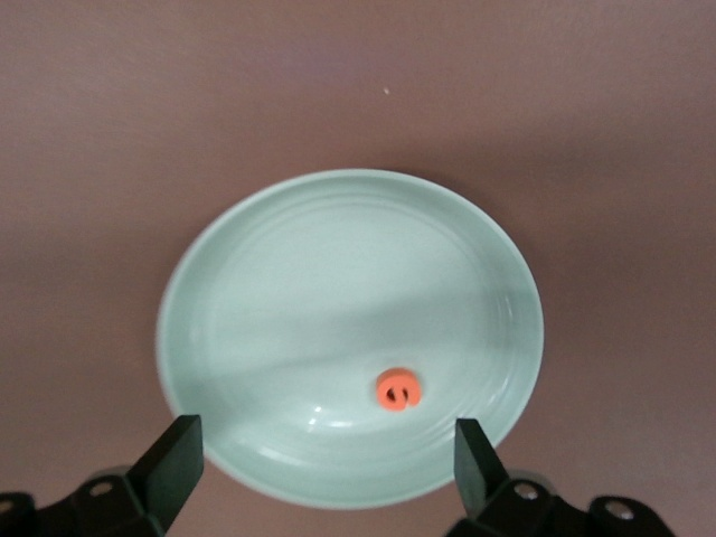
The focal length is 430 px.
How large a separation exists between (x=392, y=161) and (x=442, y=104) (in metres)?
0.036

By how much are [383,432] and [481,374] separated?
7.0 centimetres

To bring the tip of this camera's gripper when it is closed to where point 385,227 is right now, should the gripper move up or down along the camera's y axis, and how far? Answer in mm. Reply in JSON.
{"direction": "up", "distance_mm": 81}

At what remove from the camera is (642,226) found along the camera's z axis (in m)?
0.234

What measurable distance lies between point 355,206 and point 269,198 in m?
0.043

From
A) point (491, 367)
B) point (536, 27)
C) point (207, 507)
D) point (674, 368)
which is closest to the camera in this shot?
point (536, 27)

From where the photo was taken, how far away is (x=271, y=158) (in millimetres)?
214

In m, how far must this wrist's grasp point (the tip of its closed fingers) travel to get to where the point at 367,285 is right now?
0.088

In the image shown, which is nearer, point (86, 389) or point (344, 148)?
point (344, 148)

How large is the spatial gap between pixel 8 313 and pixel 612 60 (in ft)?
1.113

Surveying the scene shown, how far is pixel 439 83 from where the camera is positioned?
0.675ft

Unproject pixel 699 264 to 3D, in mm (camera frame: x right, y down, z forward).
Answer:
(192, -3, 243)

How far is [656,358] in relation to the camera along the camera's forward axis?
0.863 feet

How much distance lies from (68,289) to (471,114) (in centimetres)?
23.0

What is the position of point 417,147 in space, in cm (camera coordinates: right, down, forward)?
(2.8, -6.1, 21.5)

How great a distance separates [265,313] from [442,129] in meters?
0.133

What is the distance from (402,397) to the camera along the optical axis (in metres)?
0.254

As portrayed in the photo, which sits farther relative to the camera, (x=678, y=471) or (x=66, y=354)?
(x=678, y=471)

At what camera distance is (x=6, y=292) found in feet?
0.760

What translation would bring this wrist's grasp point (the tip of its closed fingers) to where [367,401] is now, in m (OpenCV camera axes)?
(0.015, 0.018, 0.094)

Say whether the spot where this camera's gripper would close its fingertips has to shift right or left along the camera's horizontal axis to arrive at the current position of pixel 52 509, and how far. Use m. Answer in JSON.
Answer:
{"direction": "left", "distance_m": 0.063}

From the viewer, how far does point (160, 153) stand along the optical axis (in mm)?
211

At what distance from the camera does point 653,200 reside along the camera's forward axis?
0.229 m

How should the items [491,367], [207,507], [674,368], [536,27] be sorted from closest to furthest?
1. [536,27]
2. [491,367]
3. [674,368]
4. [207,507]

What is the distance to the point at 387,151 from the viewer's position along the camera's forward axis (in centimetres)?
21.6

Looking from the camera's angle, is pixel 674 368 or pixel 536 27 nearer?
pixel 536 27

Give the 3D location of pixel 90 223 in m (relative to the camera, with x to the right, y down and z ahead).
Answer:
(-0.139, -0.024, 0.221)
